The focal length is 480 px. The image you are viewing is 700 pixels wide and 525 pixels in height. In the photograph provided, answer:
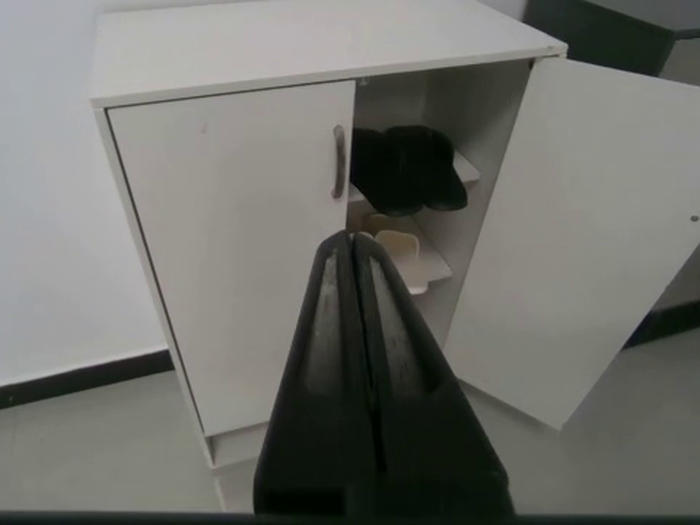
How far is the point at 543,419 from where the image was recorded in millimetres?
819

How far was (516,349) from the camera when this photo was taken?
2.494 feet

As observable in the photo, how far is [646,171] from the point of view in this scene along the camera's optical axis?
0.52m

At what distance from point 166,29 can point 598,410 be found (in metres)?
1.05

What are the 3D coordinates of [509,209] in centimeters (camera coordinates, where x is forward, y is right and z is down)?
(63.4, 20.3, -6.8)

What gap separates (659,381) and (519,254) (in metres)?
0.69

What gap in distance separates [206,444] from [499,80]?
2.225 feet

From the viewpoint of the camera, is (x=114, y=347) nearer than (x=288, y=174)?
No

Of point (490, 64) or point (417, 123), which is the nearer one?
point (490, 64)

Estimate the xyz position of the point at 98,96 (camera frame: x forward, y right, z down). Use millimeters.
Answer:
(359, -196, -129)

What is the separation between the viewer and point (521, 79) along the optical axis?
553 mm

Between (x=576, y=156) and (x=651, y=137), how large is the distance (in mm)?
71

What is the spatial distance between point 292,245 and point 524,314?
0.37 m

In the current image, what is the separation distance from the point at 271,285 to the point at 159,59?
0.27 m

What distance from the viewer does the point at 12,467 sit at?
2.699ft

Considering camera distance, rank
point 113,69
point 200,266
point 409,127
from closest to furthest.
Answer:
1. point 113,69
2. point 200,266
3. point 409,127

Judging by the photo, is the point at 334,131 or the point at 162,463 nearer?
the point at 334,131

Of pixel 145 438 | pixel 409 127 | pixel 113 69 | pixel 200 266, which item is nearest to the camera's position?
pixel 113 69

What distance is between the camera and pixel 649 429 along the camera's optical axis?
3.352ft

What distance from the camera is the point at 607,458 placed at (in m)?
0.96

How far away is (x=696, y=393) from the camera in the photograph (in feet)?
3.60

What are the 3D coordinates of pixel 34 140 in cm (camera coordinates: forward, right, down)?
(61.0, -42.5, -16.4)

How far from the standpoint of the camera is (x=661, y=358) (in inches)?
45.23
